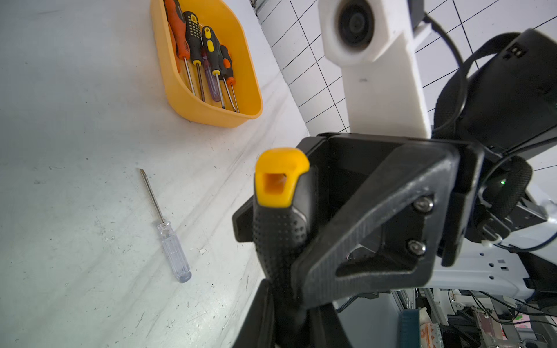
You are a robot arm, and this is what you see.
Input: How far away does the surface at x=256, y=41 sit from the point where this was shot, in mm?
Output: 567 millimeters
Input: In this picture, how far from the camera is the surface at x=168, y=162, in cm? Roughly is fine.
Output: 28 centimeters
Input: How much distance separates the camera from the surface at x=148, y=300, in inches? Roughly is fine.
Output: 9 inches
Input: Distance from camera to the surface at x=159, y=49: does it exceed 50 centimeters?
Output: no
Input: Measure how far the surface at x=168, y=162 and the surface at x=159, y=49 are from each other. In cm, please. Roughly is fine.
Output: 17 centimeters
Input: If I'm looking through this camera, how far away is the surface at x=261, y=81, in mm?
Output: 527 millimeters
